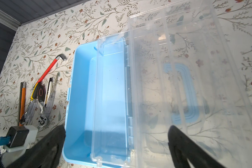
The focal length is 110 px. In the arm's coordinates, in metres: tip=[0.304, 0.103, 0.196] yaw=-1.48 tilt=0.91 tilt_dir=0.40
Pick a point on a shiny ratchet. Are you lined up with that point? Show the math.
Shiny ratchet: pixel (41, 122)
Going straight down, the gripper lands at: (143, 122)
Error right in the picture ≈ -0.324 m
Error up in the picture ≈ -0.002 m
Picture right, in the arm's axes = (cos(yaw), sin(yaw)) = (cos(-1.48), sin(-1.48)) = (0.091, -0.996)
Picture up, in the arm's axes = (-sin(yaw), cos(yaw)) = (0.996, 0.091)
Move = error right · picture right + error up · picture up = -0.324 · (0.091, -0.996) + (-0.002) · (0.996, 0.091) = (-0.031, 0.323) m
Goal = tip + move = (0.304, 0.103) + (-0.031, 0.323) = (0.273, 0.426) m
Length of the move = √((-0.031)² + 0.323²) = 0.324 m
Lined up (within 0.02 m)? 0.324 ≥ 0.02, so no
